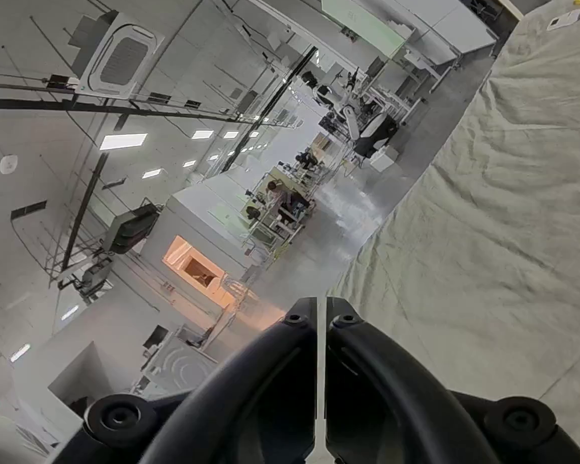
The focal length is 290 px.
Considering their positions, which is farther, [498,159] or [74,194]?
[74,194]

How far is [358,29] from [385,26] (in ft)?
2.612

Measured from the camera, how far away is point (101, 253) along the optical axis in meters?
6.569

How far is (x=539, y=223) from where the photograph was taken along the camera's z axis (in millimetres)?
333

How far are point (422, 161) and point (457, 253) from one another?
2024mm

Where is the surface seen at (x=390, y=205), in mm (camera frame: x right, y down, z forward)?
(870, -219, 2392)

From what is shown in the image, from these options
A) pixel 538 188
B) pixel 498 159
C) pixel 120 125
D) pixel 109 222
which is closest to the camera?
pixel 538 188

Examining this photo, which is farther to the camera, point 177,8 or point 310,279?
point 177,8

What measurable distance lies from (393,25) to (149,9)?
433.3cm

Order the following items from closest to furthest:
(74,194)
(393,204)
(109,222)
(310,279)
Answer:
(393,204)
(310,279)
(74,194)
(109,222)

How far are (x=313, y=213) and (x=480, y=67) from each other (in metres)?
3.864

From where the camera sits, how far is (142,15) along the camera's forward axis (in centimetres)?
374.2

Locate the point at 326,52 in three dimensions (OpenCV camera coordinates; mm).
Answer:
(689, -3666, 5041)

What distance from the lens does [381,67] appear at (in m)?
3.445

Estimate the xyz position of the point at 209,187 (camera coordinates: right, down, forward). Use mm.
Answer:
(-2233, -1146, 7636)

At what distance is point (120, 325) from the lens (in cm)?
627.2

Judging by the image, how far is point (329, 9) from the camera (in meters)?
3.498

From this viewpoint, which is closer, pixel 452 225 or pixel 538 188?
pixel 538 188

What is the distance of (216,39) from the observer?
586.3 cm

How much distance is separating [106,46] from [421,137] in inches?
138.44

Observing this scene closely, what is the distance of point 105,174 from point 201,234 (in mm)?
2875

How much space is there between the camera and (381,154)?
2.948 meters

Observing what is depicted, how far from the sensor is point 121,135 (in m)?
4.004
